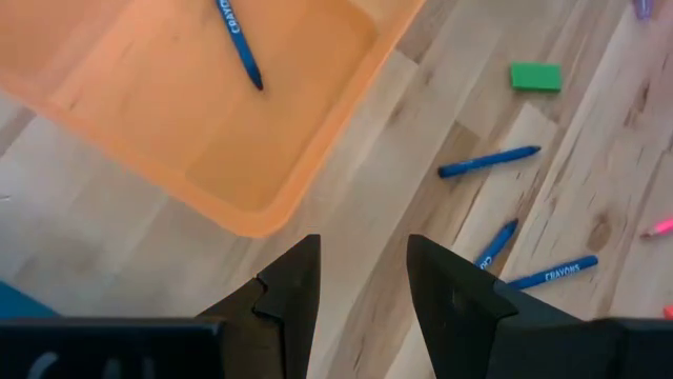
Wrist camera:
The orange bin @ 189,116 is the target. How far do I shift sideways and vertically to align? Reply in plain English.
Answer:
I'd say 10.5 cm to the left and 2.8 cm up.
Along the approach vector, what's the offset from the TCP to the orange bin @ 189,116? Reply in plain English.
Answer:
12.1 cm forward.
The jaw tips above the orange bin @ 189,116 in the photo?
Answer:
No.
